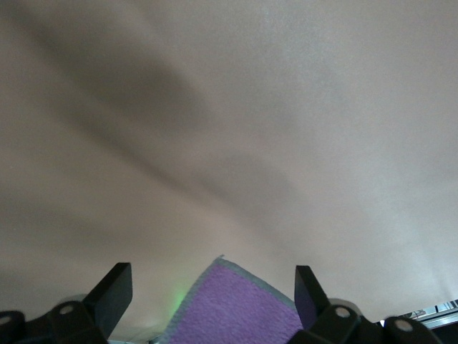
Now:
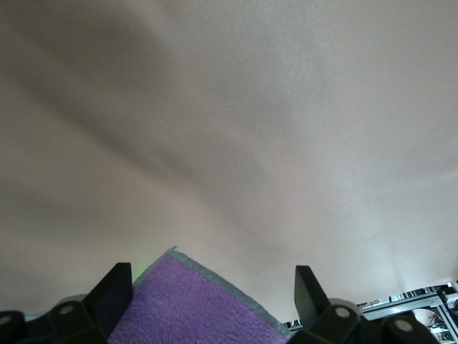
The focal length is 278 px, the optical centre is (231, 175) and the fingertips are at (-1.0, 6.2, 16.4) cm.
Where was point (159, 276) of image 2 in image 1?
[215, 283]
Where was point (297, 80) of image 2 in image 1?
[317, 104]
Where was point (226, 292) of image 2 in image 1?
[275, 298]
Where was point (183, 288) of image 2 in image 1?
[238, 294]
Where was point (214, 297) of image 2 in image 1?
[266, 303]
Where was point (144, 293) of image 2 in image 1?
[203, 298]
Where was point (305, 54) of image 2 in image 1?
[323, 82]
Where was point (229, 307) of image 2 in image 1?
[279, 311]
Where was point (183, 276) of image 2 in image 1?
[238, 284]
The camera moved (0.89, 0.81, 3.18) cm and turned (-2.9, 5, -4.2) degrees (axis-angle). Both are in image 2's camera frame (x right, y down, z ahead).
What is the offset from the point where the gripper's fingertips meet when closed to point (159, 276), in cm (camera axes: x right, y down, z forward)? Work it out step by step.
In image 1: (215, 283)
Lens distortion: small
Corrected for the turn = (215, 283) rotated by (2.9, -5, 4.2) degrees = (184, 266)
Disparity in x = 184 - 159 = 25 px
Pixels from centre = 184 - 231 = -47 px
Depth = (focal length * move right - pixels from centre * move ahead) / disparity = (278 * 0.89 - (-47) * 3.18) / 25 = (247.42 - (-149.46)) / 25 = 396.88 / 25 = 15.9 cm
Right of the camera = (x - centre x) * depth / focal length = (159 - 231) * 15.9 / 278 = -4.1 cm
Down from the camera = (y - centre y) * depth / focal length = (276 - 175) * 15.9 / 278 = 5.8 cm
From the fingertips = (right, down, depth) - fingertips = (-4.1, 5.8, 15.9) - (-1.0, 6.2, 16.4) = (-3.1, -0.4, -0.5) cm
Between the fingers? maybe
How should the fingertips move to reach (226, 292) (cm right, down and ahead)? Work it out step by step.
In image 1: (275, 298)
Lens distortion: small
Corrected for the turn = (275, 298) rotated by (2.9, -5, 4.2) degrees = (241, 282)
Disparity in x = 241 - 226 = 15 px
Pixels from centre = 241 - 231 = 10 px
Depth = (focal length * move right - pixels from centre * move ahead) / disparity = (278 * 0.89 - 10 * 3.18) / 15 = (247.42 - 31.8) / 15 = 215.62 / 15 = 14.4 cm
Right of the camera = (x - centre x) * depth / focal length = (226 - 231) * 14.4 / 278 = -0.3 cm
Down from the camera = (y - centre y) * depth / focal length = (292 - 175) * 14.4 / 278 = 6.1 cm
From the fingertips = (right, down, depth) - fingertips = (-0.3, 6.1, 14.4) - (-1.0, 6.2, 16.4) = (0.7, -0.1, -2.0) cm
Between the fingers? yes
